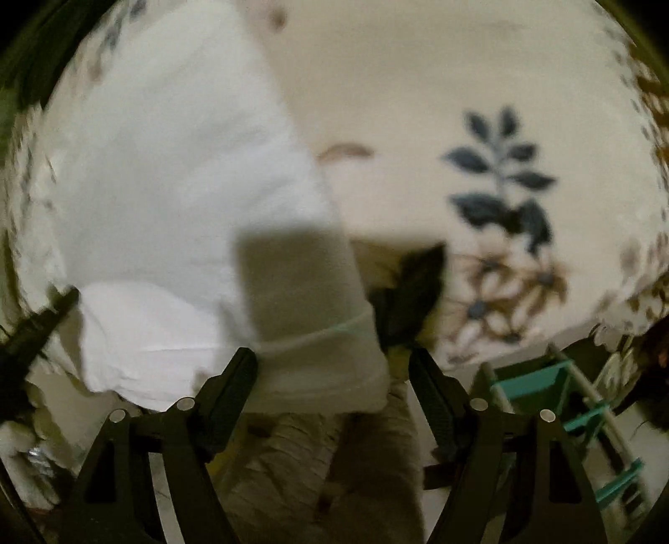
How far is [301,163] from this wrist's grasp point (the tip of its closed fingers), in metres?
0.09

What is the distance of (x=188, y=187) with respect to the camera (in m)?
0.10

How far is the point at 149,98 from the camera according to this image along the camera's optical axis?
0.244ft

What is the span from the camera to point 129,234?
0.362 feet

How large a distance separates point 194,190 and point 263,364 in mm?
84

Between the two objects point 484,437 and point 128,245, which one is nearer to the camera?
point 484,437

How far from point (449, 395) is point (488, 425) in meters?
0.02

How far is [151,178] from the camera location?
9.6cm

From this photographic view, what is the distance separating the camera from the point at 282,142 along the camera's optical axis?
0.08 m

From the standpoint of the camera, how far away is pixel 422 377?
0.305ft

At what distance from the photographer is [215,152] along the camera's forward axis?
0.286 ft

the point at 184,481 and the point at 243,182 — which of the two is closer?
the point at 184,481

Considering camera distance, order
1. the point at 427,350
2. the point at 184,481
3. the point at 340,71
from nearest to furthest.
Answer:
the point at 184,481 → the point at 340,71 → the point at 427,350

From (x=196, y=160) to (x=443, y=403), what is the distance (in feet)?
0.44

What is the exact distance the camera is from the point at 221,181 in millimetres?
92

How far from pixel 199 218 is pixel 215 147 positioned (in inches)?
1.27

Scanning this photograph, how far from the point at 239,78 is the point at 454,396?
0.14 m

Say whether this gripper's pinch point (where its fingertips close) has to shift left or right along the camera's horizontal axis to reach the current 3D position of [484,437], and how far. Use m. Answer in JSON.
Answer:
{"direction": "right", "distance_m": 0.041}

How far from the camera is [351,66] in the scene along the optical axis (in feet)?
0.21

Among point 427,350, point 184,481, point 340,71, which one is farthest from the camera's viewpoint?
point 427,350

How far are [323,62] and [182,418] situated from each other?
125mm

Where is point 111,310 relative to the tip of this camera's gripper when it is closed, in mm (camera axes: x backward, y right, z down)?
(-2, -158, -17)

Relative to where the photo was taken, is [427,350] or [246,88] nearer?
[246,88]

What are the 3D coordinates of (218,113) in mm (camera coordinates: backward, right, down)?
(-78, -45, -67)

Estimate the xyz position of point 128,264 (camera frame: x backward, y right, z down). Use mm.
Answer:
(-118, -122, -11)

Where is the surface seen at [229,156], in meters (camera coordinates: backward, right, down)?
(-0.087, -0.041, -0.050)
